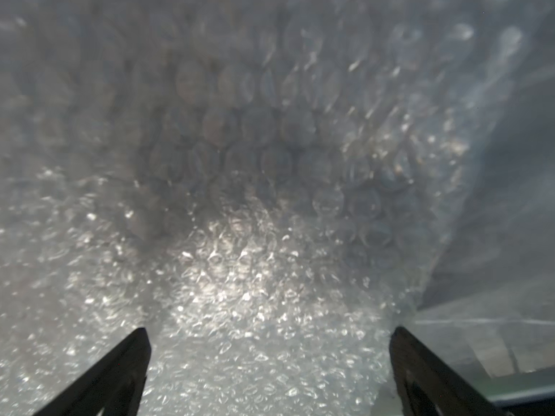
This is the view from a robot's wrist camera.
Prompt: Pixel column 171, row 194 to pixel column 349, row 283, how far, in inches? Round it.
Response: approximately 3 in

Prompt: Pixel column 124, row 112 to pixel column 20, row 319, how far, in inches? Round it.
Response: approximately 5 in

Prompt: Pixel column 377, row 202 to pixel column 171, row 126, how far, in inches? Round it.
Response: approximately 3 in

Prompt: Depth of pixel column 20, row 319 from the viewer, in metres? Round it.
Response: approximately 0.11 m

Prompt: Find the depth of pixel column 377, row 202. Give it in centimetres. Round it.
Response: approximately 8 cm

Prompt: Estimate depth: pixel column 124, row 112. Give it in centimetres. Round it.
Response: approximately 7 cm

